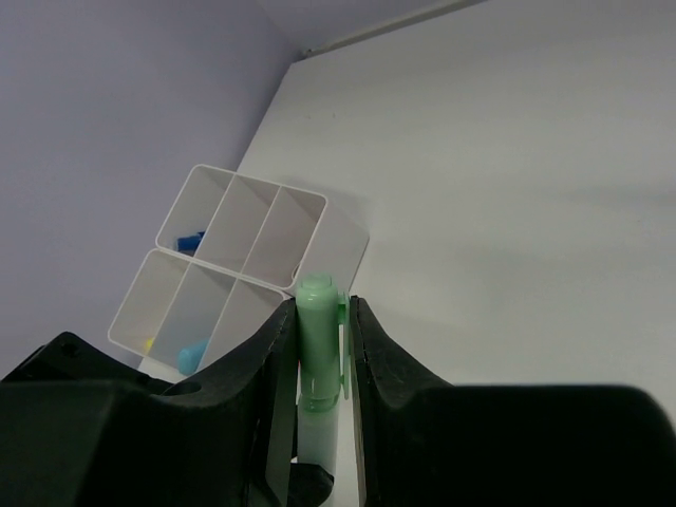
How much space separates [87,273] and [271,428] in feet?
1.852

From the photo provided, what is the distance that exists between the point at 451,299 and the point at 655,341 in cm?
13.5

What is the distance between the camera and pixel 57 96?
1.676 ft

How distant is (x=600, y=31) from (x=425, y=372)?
406 millimetres

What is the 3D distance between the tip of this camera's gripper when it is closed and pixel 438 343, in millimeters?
201

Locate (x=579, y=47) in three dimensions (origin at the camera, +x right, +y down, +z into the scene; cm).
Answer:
(21.1, -18.4, 36.3)

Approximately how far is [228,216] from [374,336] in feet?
1.084

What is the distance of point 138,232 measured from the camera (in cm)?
59.6

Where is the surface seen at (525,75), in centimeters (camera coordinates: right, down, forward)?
(17.4, -16.9, 38.7)

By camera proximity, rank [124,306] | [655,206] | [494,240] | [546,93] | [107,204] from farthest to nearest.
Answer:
[107,204] > [124,306] > [546,93] > [494,240] > [655,206]

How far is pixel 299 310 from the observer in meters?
0.137

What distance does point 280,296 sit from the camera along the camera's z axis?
0.363 meters

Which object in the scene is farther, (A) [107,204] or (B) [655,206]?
(A) [107,204]

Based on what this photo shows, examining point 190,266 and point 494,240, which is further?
point 190,266

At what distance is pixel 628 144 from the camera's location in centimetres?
29.9

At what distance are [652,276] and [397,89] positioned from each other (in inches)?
13.67

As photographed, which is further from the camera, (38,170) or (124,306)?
(38,170)

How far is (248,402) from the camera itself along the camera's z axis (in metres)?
0.073

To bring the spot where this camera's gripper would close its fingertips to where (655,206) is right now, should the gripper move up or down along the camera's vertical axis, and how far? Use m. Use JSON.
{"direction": "up", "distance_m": 0.052}

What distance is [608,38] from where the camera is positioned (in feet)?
1.143

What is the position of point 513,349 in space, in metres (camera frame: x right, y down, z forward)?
(0.121, 0.064, 0.289)

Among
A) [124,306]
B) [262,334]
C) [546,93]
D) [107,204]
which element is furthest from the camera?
[107,204]

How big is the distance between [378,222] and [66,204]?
15.97 inches

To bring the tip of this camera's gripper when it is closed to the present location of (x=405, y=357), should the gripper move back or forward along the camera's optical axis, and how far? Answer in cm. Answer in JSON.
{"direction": "back", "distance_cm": 5.6}

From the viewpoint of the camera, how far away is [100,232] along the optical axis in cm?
56.1

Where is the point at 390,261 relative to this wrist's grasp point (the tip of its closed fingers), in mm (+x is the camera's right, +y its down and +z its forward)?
(52, -15, 244)

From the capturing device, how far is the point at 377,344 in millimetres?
101
